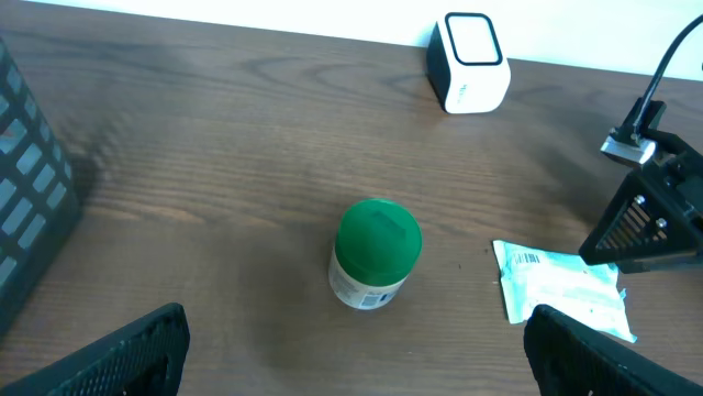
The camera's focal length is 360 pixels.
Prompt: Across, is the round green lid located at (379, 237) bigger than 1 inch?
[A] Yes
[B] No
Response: A

